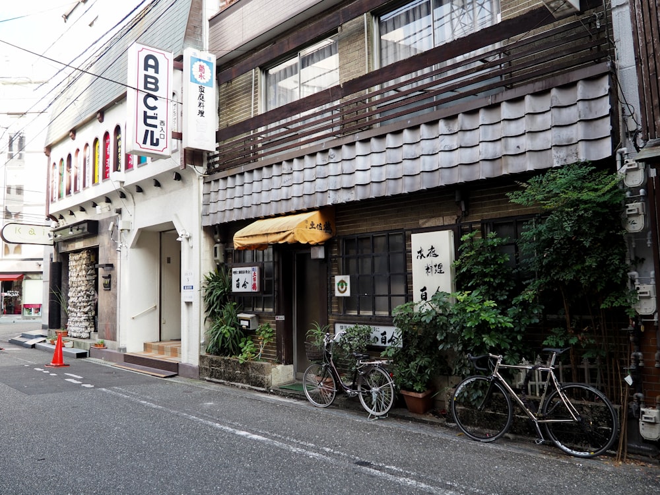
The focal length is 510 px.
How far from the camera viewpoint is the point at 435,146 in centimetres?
775

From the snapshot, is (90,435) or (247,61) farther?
(247,61)

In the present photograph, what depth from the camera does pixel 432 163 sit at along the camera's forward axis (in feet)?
25.5

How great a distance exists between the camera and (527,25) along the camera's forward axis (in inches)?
275

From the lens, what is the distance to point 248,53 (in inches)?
476

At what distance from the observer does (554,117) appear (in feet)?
21.5

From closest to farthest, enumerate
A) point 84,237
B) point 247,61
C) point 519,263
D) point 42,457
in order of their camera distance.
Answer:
point 42,457
point 519,263
point 247,61
point 84,237

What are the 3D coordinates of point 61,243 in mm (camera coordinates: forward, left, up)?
(20016, 10531, 142)

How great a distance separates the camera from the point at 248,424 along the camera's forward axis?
7.50 metres

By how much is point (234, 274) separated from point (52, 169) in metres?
13.1

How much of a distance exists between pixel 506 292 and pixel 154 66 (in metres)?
9.54

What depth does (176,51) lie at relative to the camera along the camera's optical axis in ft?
41.5

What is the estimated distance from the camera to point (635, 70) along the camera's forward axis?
5.95 meters

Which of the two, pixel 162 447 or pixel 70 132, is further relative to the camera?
pixel 70 132

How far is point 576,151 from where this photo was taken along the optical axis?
6328mm

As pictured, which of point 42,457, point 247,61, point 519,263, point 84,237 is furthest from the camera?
point 84,237

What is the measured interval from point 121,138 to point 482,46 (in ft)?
39.1

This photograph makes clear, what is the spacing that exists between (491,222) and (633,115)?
7.55ft

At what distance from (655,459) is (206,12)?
41.9 feet

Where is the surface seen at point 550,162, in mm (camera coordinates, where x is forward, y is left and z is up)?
(6535, -2821, 1087)

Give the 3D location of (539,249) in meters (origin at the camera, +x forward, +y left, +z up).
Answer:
(6.37, -2.62, -0.03)

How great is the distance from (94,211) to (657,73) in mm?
16621

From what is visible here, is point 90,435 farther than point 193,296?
No
